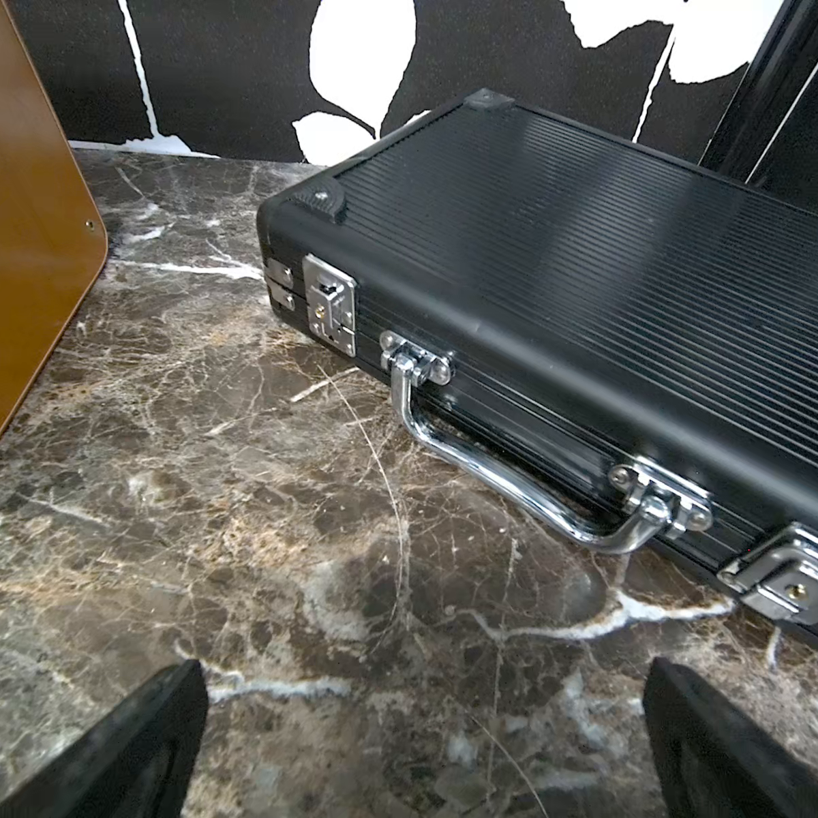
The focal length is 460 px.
move to the black ribbed case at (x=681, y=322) in tool frame (cm; use signs: + is left and down and forward)	(-10.2, -3.9, 11.6)
